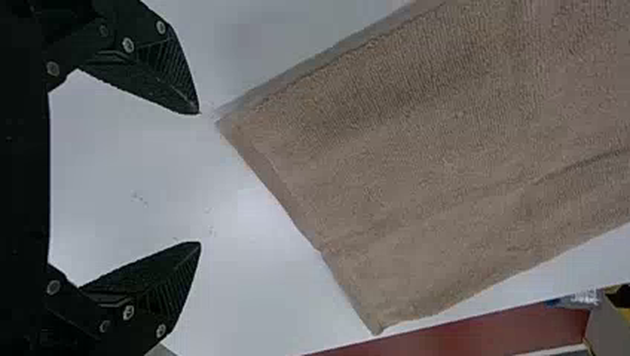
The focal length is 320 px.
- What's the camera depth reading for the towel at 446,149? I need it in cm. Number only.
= 24.2
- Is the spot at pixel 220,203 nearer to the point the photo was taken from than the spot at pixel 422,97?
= no
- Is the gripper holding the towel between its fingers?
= No, there is nothing between the gripper's fingers.
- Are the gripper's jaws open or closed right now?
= Open
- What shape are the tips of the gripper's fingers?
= Pointed and roughly triangular
